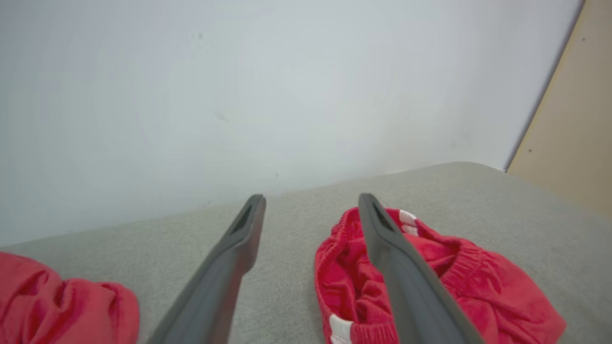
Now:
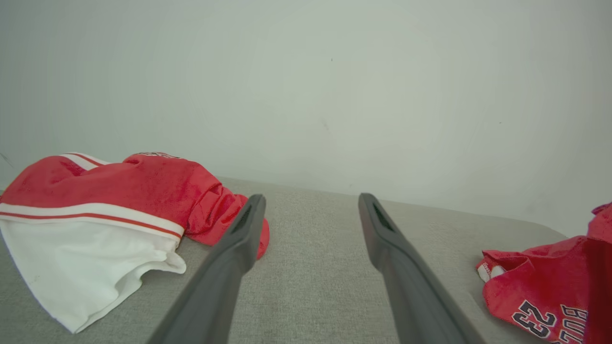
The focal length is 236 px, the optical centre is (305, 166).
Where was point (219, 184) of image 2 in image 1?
[40, 275]
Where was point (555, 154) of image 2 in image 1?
[464, 91]
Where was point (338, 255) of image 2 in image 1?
[243, 314]
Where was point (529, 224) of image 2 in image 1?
[456, 169]
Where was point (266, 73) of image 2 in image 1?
[126, 73]
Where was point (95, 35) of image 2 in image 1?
out of view
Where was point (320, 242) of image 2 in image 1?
hidden
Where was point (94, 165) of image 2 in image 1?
out of view
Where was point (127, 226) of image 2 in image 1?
out of view
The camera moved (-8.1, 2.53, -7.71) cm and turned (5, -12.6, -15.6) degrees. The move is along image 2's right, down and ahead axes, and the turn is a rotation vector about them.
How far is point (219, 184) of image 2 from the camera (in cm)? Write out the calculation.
Match in image 1: (40, 275)
Lens distortion: too large to triangulate
Depth by eye ≈ 29.2 cm
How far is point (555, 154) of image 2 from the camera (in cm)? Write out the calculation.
Match in image 1: (464, 91)
Lens distortion: too large to triangulate
Depth by eye ≈ 75.2 cm
